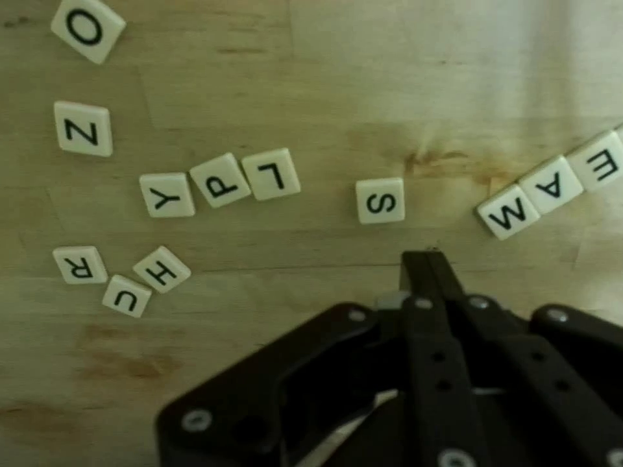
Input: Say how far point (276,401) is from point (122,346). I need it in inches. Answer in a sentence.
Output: In the real scene, point (276,401) and point (122,346) are separated by 7.2 in, point to point.
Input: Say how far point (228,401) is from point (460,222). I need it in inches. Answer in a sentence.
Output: In the real scene, point (228,401) and point (460,222) are separated by 5.4 in, point to point.
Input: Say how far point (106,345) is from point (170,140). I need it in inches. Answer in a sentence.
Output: In the real scene, point (106,345) and point (170,140) are separated by 4.9 in, point to point.
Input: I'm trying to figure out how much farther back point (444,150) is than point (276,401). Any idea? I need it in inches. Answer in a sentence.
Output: Behind point (276,401), at a greater camera distance, sits point (444,150), by 3.4 in.
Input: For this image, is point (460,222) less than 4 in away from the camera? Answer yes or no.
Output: No
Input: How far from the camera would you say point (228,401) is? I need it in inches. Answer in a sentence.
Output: Along the camera's viewing axis, point (228,401) is 3.6 in out.
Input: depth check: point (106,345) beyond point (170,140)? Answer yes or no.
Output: Yes
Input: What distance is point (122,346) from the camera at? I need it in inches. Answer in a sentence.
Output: Point (122,346) appears at a camera distance of 9.9 in.
